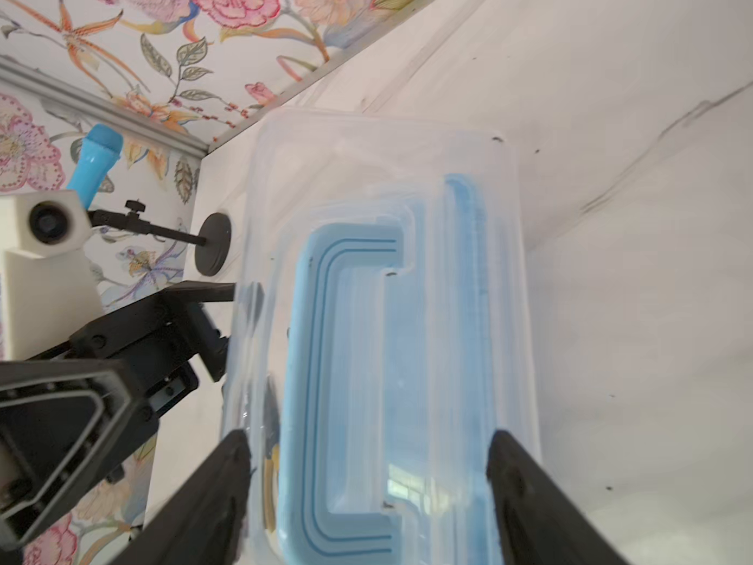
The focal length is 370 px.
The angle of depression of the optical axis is 48°.
